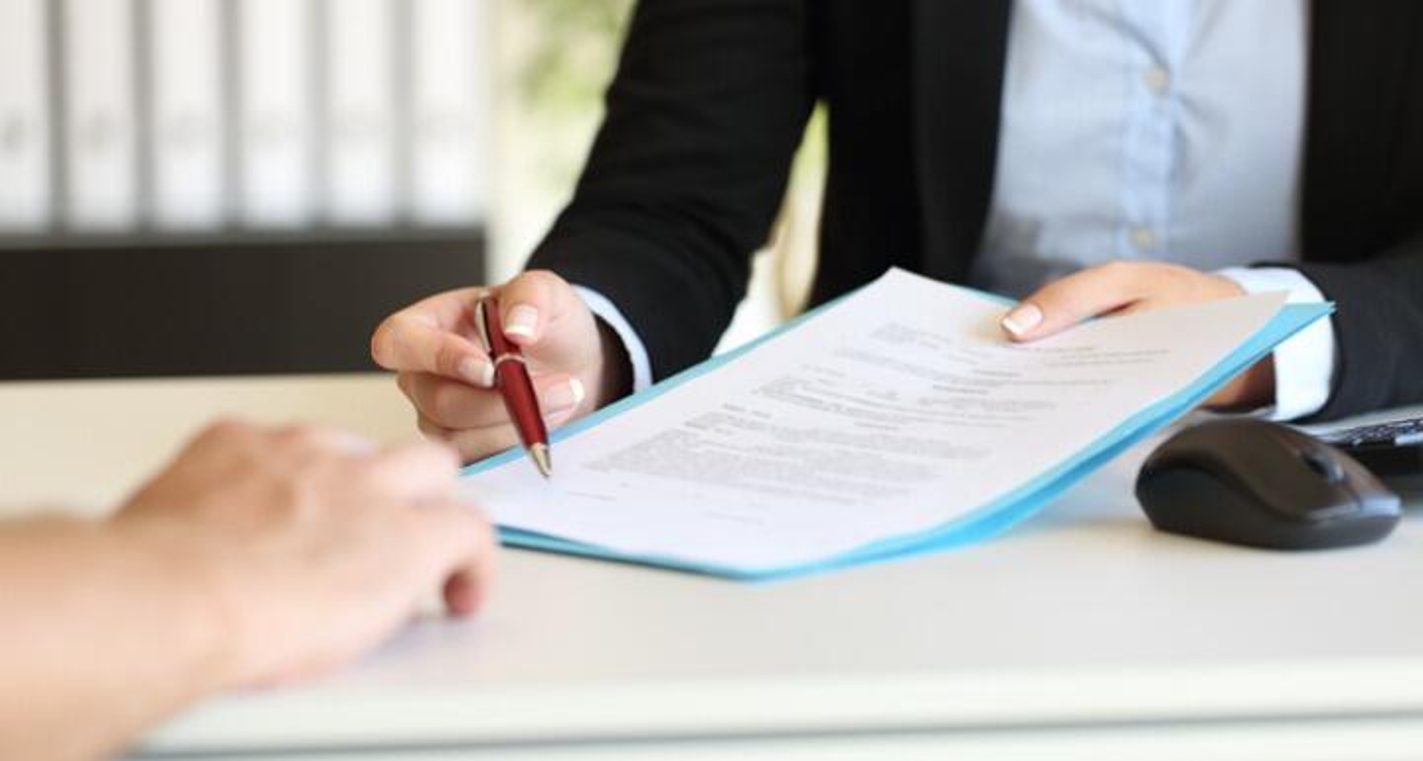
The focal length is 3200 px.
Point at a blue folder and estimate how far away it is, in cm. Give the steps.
Position in the image: (951, 528)
Edges: (501, 540), (1331, 309)
Apparent size = √((1331 − 501)² + (540 − 309)²) = 862 px
True size ≈ 32.4 cm
Depth = focal length × true size ÷ apparent size = 3200 × 32.4 ÷ 862 = 120.3 cm
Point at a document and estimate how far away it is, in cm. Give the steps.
Position in the image: (870, 431)
Edges: (491, 514), (1327, 307)
Apparent size = √((1327 − 491)² + (514 − 307)²) = 861 px
True size ≈ 34.0 cm
Depth = focal length × true size ÷ apparent size = 3200 × 34.0 ÷ 861 = 126.4 cm
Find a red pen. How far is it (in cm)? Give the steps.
Position in the image: (514, 384)
Edges: (481, 299), (548, 475)
Apparent size = √((548 − 481)² + (475 − 299)²) = 188 px
True size ≈ 7.8 cm
Depth = focal length × true size ÷ apparent size = 3200 × 7.8 ÷ 188 = 132.8 cm
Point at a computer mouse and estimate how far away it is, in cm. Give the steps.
Position in the image: (1263, 489)
Edges: (1141, 471), (1402, 510)
Apparent size = √((1402 − 1141)² + (510 − 471)²) = 264 px
True size ≈ 9.6 cm
Depth = focal length × true size ÷ apparent size = 3200 × 9.6 ÷ 264 = 116.4 cm
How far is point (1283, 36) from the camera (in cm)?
180.5
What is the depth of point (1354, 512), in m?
1.162
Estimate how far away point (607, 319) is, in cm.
152.4
